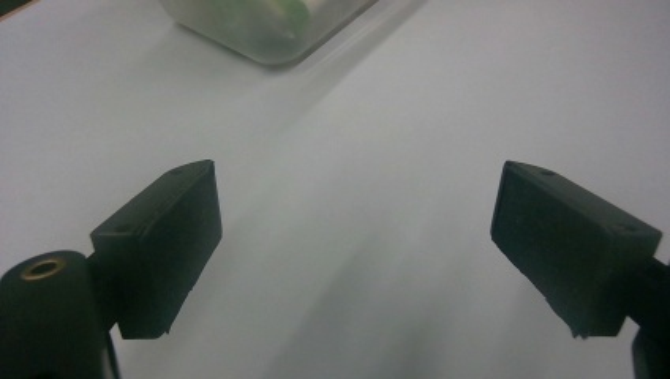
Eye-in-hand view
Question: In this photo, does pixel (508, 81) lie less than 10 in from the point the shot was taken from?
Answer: Yep

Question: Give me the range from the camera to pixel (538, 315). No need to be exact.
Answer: Around 5 in

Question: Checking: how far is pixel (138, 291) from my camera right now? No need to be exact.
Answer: Around 3 in

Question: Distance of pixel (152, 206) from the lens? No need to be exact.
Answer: Around 3 in

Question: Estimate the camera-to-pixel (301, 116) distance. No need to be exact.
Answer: Around 8 in

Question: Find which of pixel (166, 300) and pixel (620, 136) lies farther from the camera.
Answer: Pixel (620, 136)

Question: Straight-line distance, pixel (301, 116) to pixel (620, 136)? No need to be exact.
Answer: Around 6 in

